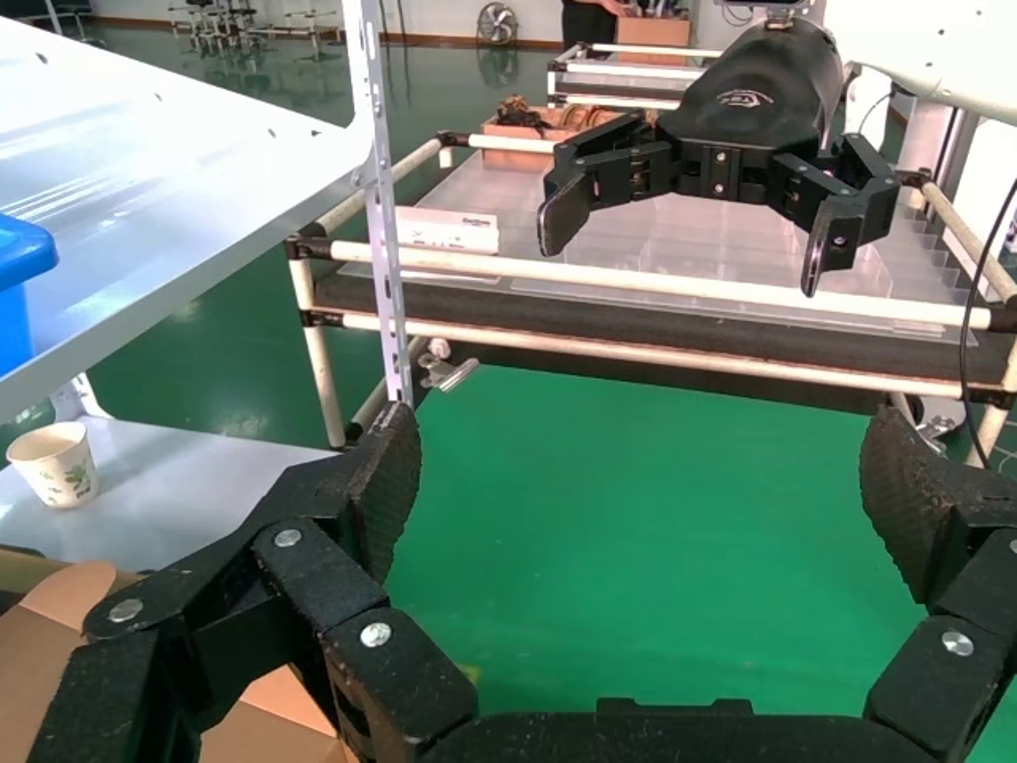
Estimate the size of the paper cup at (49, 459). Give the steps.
Physical size ≈ 9.4 cm
Endpoints: (42, 428), (61, 507)
Size in the image = √((61 - 42)² + (507 - 428)²) = 81 px
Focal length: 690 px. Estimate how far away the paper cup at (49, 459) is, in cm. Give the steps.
Distance = focal length × physical size / size in the image = 690 × 9.4 / 81 = 80.1 cm
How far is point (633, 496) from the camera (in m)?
0.69
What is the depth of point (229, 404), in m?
2.04
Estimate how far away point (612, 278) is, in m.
0.95
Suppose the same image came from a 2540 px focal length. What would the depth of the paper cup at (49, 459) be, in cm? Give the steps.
Distance = focal length × physical size / size in the image = 2540 × 9.4 / 81 = 294.8 cm
